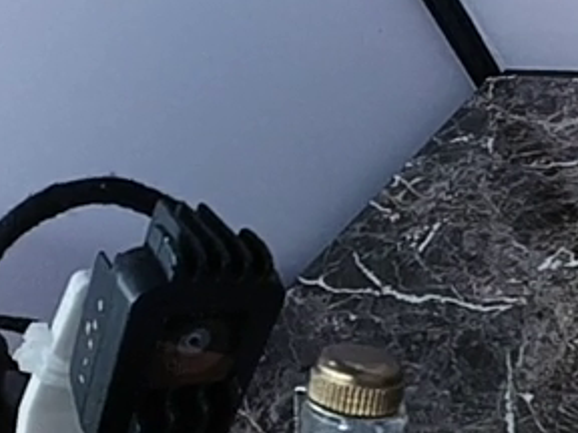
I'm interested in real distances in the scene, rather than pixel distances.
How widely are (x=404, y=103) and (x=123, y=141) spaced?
0.352 meters

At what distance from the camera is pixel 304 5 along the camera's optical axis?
755mm

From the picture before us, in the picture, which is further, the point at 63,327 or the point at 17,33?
the point at 17,33

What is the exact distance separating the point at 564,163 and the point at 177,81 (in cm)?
39.9

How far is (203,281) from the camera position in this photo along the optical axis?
130 mm

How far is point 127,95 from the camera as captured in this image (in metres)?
0.686

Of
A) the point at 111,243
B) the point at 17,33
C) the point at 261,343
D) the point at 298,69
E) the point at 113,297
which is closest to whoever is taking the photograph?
the point at 113,297

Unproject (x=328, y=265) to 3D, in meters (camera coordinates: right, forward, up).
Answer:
(0.042, 0.732, -0.052)

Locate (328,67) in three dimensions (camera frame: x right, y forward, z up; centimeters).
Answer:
(4.5, 78.1, 17.2)

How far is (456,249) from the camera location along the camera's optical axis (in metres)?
0.613

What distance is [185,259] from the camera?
0.131 meters

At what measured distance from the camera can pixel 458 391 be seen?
1.598 feet

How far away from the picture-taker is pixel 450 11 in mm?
821

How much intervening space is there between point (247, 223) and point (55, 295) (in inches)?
8.97

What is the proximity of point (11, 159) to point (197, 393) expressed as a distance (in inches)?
22.24

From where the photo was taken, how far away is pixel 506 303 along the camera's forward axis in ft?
1.717

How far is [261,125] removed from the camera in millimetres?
758

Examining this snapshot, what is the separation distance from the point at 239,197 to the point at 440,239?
0.771 ft

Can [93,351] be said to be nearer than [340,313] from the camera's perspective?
Yes

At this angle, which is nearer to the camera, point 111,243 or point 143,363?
point 143,363

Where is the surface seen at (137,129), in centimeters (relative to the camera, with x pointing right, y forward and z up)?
(-15.7, 69.6, 8.9)

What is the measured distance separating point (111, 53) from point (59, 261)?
0.218 m

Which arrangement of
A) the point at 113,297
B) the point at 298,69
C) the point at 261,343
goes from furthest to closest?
1. the point at 298,69
2. the point at 261,343
3. the point at 113,297
